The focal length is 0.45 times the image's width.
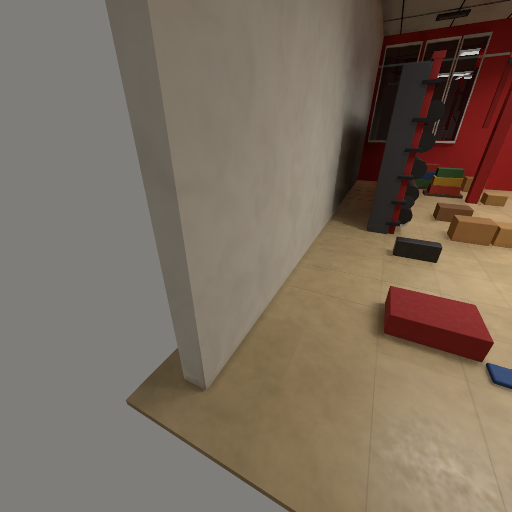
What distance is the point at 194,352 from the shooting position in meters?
1.549

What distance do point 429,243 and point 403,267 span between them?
53.5 cm

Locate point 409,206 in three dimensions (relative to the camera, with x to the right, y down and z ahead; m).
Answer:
(2.633, -0.849, 4.115)

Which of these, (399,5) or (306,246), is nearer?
(306,246)

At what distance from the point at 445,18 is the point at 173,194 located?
8.986 metres

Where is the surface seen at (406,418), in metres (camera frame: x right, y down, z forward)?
(0.953, 1.029, 1.519)

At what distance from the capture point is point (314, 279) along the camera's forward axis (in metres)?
2.964

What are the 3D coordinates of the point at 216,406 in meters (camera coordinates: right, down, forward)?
(-0.262, 0.996, 1.588)

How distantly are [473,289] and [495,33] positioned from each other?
813.2 cm

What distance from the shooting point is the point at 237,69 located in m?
1.267

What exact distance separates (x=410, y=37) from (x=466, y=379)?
374.35 inches

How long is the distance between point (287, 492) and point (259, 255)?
1.468m

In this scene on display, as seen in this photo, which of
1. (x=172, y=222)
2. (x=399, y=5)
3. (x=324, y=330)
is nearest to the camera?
(x=172, y=222)

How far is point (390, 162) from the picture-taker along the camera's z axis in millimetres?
3815

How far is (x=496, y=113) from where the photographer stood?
6892 millimetres

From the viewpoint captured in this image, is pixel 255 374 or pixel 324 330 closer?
pixel 255 374

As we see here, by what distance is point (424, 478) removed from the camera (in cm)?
125.6

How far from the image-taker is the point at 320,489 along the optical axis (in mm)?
1218

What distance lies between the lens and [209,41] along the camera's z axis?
3.453ft

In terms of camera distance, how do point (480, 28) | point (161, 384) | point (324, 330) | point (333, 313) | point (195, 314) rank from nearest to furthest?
point (195, 314), point (161, 384), point (324, 330), point (333, 313), point (480, 28)

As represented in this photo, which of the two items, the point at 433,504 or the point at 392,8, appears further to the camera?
the point at 392,8

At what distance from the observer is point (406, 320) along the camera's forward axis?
201.6 cm

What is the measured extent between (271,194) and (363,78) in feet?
17.253
